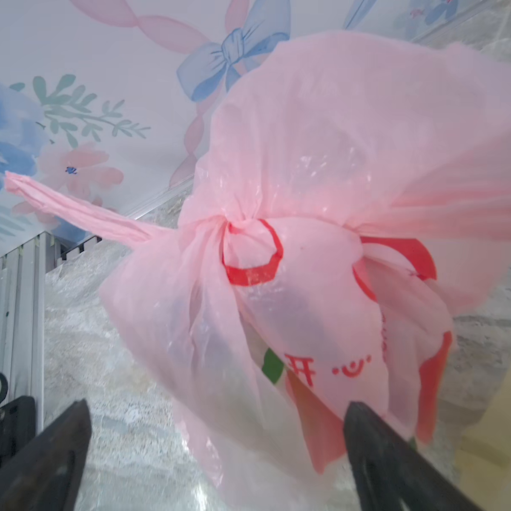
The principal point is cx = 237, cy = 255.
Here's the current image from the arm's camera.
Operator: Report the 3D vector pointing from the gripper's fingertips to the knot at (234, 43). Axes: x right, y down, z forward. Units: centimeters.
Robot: 1.1, -27.0, 22.3
